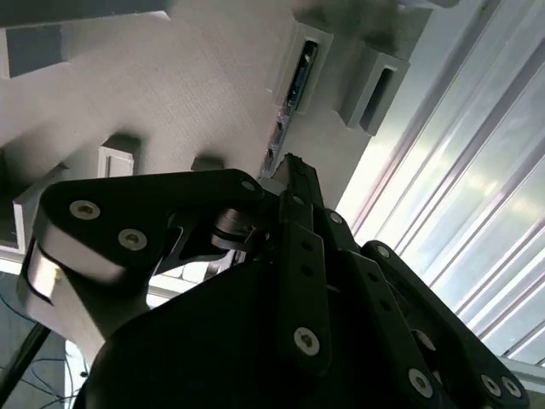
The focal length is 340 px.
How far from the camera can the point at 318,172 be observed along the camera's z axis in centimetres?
19.6

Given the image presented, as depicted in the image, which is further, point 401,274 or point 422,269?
point 422,269

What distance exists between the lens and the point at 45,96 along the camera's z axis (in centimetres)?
17.1

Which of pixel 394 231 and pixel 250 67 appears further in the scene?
pixel 394 231

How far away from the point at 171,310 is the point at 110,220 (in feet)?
0.089

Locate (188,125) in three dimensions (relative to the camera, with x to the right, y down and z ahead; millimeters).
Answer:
(-44, -41, 180)

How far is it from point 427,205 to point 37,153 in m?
0.235

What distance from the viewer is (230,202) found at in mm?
107

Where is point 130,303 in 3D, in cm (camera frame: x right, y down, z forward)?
(-3.1, 2.3, 7.4)

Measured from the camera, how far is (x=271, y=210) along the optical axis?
0.121 m

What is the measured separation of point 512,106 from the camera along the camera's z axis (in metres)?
0.182

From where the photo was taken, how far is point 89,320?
6.8cm

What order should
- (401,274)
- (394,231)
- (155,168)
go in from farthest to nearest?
(394,231), (155,168), (401,274)

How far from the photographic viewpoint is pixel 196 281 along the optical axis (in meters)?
0.251

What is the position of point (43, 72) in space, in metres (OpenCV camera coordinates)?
(-0.112, -0.064, 0.165)

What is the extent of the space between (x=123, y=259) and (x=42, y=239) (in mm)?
20

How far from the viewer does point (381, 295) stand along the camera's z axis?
0.089m

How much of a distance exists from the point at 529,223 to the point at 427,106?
0.119m

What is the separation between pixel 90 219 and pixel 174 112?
11.2cm

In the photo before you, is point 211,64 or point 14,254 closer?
point 211,64

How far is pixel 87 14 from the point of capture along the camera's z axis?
85 millimetres

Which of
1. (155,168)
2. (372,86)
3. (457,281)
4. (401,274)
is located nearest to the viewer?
(401,274)

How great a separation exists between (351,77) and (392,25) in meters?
0.029
